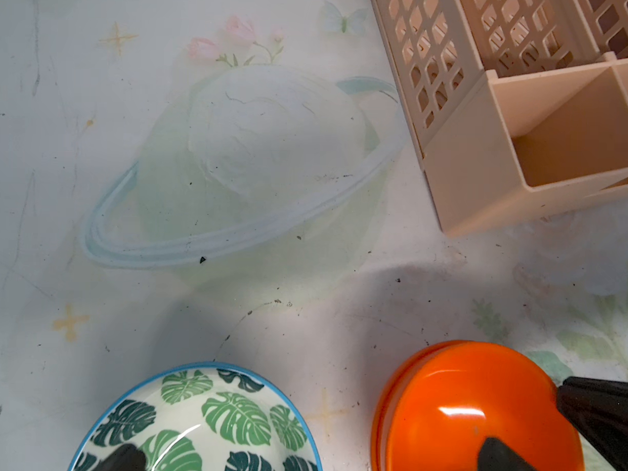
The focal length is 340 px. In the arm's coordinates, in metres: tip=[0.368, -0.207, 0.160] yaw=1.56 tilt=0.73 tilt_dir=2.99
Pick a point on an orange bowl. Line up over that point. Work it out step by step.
Orange bowl: pixel (468, 391)
Spot straight below the gripper: (284, 380)
Offset right in the picture ≈ 0.112 m
Offset up in the picture ≈ -0.005 m
Picture right, in the arm's axes = (cos(yaw), sin(yaw)) = (cos(1.56), sin(1.56)) = (0.011, 1.000)
Picture up, in the arm's axes = (-sin(yaw), cos(yaw)) = (-1.000, 0.011)
Move = offset right × picture right + offset up × picture up = 0.112 × (0.011, 1.000) + (-0.005) × (-1.000, 0.011) = (0.006, 0.112) m
New position = tip + move = (0.368, -0.207) + (0.006, 0.112) = (0.374, -0.095) m
Length of the move = √(0.006² + 0.112²) = 0.112 m
Lined up to begin with (within 0.02 m)? 0.112 ≥ 0.02, so no
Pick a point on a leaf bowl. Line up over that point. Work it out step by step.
Leaf bowl: pixel (222, 436)
Spot straight below the gripper: (284, 380)
Offset right in the picture ≈ -0.038 m
Offset up in the picture ≈ -0.027 m
Picture right, in the arm's axes = (cos(yaw), sin(yaw)) = (cos(1.56), sin(1.56)) = (0.011, 1.000)
Picture up, in the arm's axes = (-sin(yaw), cos(yaw)) = (-1.000, 0.011)
Move = offset right × picture right + offset up × picture up = -0.038 × (0.011, 1.000) + (-0.027) × (-1.000, 0.011) = (0.027, -0.038) m
New position = tip + move = (0.368, -0.207) + (0.027, -0.038) = (0.395, -0.245) m
Length of the move = √(0.027² + (-0.038)²) = 0.047 m
Lined up to begin with (within 0.02 m)? 0.047 ≥ 0.02, so no
